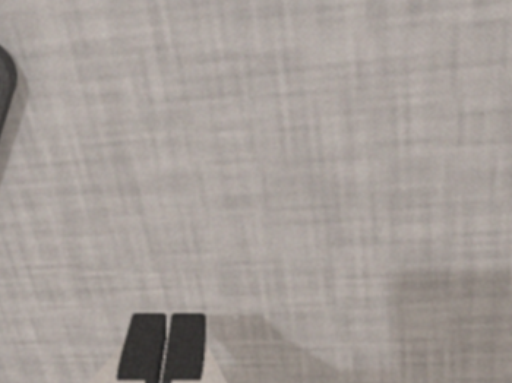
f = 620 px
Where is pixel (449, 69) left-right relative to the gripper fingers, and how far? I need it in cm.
Right: 7 centimeters.

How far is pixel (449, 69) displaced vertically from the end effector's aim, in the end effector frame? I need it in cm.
Up: 6 centimeters.

